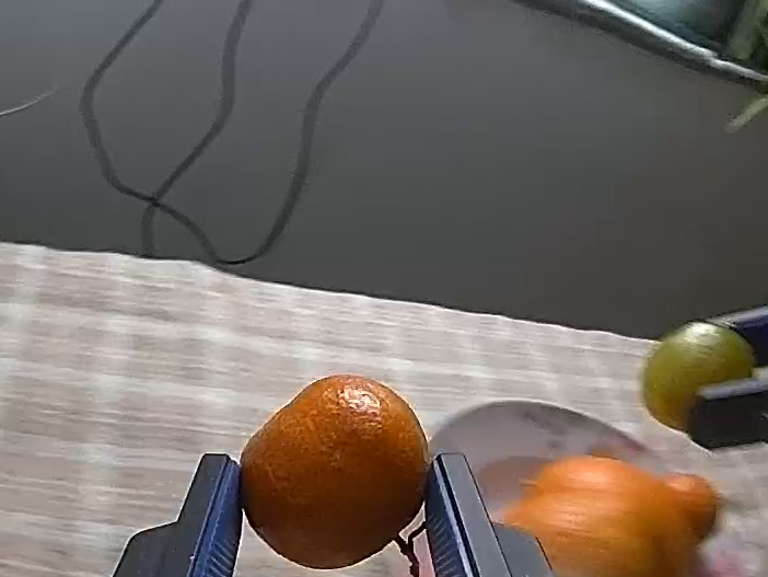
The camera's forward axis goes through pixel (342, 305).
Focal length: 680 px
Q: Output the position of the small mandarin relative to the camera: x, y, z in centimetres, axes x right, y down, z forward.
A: (0.0, 2.9, 11.1)
